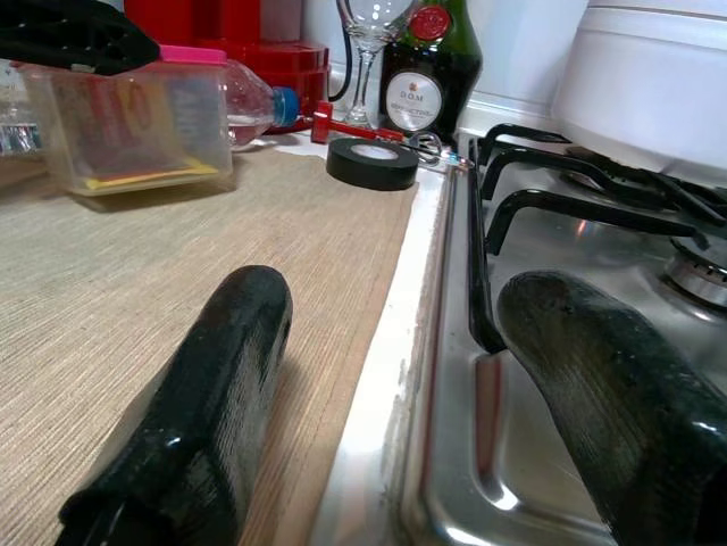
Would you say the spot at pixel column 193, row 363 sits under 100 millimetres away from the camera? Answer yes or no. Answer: yes
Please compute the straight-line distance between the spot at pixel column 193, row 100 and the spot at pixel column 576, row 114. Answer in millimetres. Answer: 296
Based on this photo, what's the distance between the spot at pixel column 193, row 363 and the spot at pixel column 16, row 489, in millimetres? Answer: 79
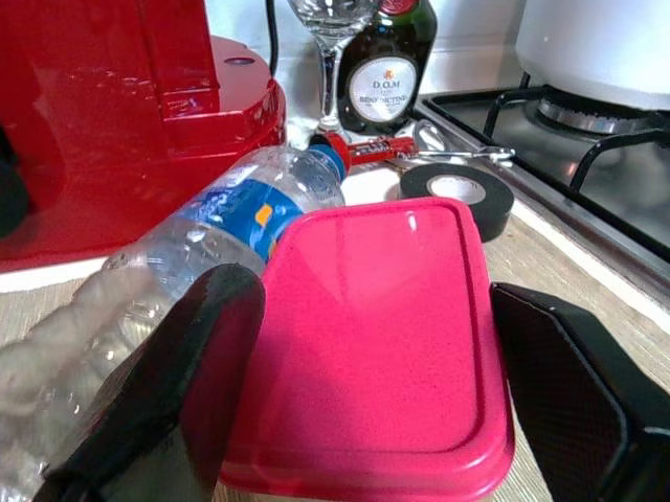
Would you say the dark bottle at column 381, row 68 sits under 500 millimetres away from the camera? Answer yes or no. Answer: yes
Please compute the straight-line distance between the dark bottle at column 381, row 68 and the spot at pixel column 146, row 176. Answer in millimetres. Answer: 215
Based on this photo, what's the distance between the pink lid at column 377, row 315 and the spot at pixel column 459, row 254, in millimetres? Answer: 32
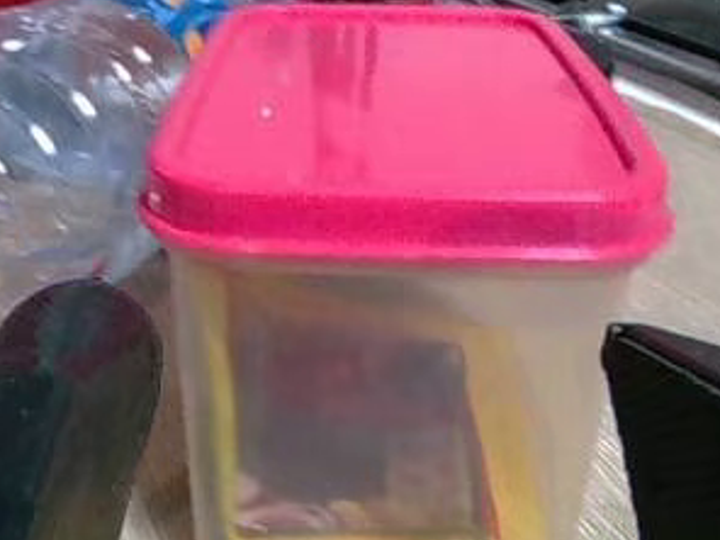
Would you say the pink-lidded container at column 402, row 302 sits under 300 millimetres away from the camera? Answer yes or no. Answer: yes
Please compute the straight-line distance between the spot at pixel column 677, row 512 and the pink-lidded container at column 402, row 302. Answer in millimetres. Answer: 49
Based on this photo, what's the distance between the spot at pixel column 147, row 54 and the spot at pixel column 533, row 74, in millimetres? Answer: 94
